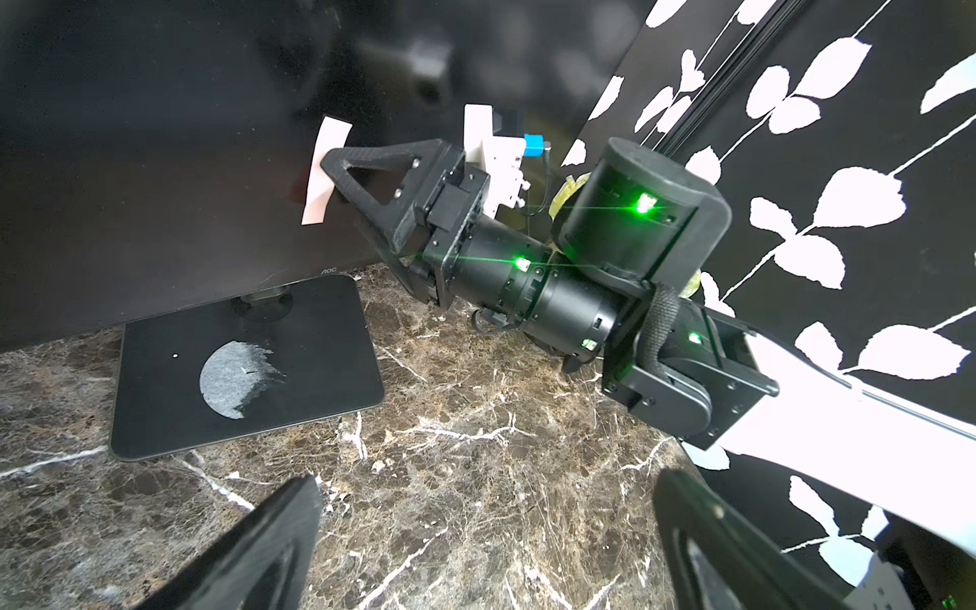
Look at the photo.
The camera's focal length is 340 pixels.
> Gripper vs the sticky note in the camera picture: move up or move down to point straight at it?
In this camera frame, the fingers aim at the sticky note once they move up.
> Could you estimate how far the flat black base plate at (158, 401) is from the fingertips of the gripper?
From the fingertips, the distance to the flat black base plate comes to 0.404 meters.
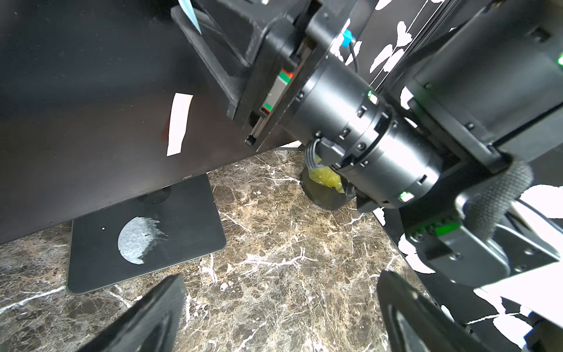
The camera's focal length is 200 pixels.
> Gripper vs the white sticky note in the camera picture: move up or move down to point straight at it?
In this camera frame, the fingers aim at the white sticky note once they move up.
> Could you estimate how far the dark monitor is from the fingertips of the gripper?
From the fingertips, the distance to the dark monitor comes to 0.205 meters.
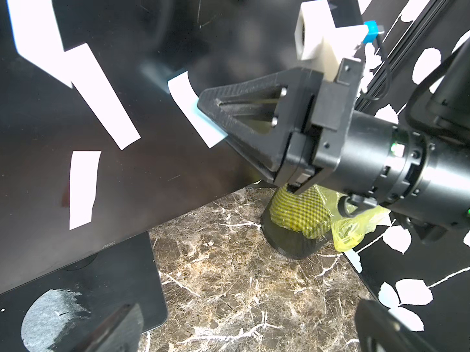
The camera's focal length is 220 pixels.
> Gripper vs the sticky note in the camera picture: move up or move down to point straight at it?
In this camera frame, the fingers aim at the sticky note once they move up.
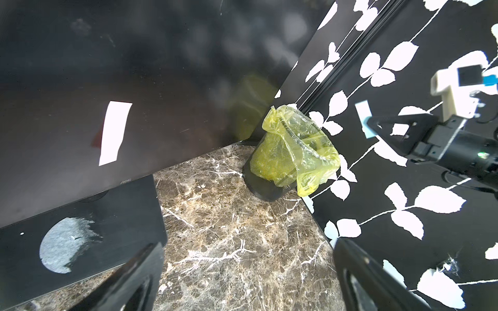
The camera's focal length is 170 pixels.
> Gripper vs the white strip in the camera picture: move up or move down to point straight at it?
In this camera frame, the fingers aim at the white strip once they move up.
